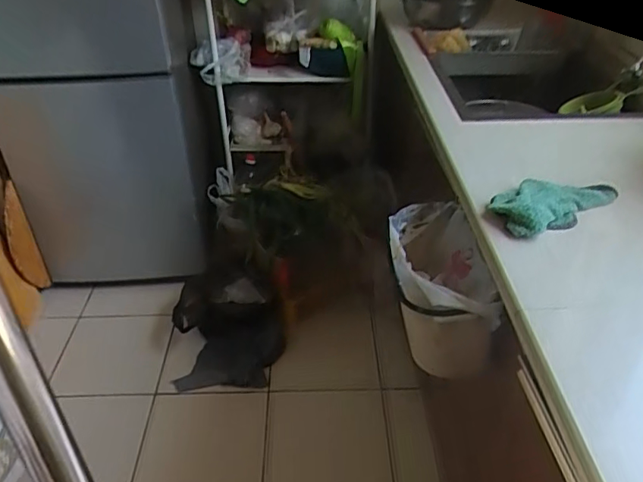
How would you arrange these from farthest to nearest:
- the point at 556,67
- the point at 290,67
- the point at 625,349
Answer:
the point at 290,67, the point at 556,67, the point at 625,349

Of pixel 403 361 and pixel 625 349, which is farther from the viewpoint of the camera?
pixel 403 361

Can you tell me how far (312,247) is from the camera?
5.214 feet

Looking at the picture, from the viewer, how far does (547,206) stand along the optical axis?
2.400ft

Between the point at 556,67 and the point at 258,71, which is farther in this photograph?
the point at 258,71

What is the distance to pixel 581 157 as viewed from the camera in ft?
3.36

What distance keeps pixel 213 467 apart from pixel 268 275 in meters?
0.51

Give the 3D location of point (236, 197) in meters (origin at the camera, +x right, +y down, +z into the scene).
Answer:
(-0.264, -0.135, 1.677)

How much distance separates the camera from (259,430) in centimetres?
138.2

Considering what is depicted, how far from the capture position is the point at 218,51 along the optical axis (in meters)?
1.54

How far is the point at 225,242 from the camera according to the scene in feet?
5.72

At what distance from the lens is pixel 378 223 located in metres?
1.63

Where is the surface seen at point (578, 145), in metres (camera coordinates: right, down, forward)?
(0.480, -0.179, 1.009)

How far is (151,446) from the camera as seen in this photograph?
138.0 centimetres

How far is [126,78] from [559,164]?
3.335 ft

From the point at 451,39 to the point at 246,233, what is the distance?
0.79m

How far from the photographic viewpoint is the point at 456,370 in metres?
0.80

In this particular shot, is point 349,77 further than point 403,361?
Yes

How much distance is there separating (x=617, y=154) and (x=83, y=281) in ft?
4.96

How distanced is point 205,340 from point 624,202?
1094 millimetres

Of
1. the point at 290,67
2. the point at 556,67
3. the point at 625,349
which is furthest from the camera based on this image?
the point at 290,67

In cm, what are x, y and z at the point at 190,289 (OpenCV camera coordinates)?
(-37.9, 14.2, 156.8)

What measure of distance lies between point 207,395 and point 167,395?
10.6 centimetres
